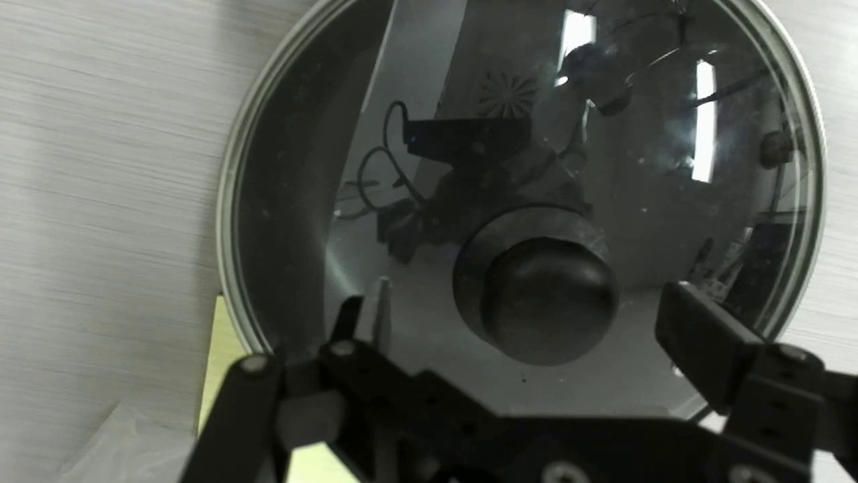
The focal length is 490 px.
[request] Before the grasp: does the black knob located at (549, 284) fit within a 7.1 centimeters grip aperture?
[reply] yes
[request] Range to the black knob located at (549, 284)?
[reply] 0.162 meters
